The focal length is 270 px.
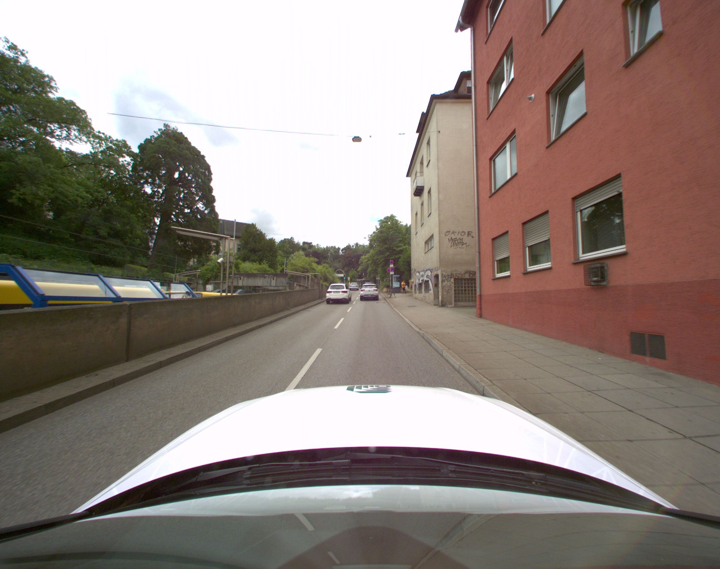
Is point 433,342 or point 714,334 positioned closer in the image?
point 714,334

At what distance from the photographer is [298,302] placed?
1732cm

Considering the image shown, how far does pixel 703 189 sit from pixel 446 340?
463 centimetres

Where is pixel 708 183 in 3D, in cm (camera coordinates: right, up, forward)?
(440, 125, 345)

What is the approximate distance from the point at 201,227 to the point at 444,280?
32011 millimetres

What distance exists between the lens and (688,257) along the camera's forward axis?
3.67 m

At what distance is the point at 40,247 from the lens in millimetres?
24568

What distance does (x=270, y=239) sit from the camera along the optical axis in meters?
66.1

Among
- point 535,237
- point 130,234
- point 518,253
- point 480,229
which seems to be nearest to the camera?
point 535,237

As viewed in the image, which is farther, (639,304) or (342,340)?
(342,340)

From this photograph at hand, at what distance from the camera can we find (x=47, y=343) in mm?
3718

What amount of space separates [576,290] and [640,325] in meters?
1.44

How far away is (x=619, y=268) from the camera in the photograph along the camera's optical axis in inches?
184

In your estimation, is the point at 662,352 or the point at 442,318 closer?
the point at 662,352

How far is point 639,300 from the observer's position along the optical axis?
4.30 meters

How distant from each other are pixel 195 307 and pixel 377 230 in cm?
4122

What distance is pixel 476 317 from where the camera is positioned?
10207 mm

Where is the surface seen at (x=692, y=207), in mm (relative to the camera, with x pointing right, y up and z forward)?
(4402, 1001, 3624)

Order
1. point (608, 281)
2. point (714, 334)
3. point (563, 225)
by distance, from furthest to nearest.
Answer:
point (563, 225)
point (608, 281)
point (714, 334)

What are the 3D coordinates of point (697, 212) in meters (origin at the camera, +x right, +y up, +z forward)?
(4.41, 0.92, 3.57)

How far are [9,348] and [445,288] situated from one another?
15.4 m

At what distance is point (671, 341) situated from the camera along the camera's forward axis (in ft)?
12.6

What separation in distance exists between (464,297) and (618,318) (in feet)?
37.0
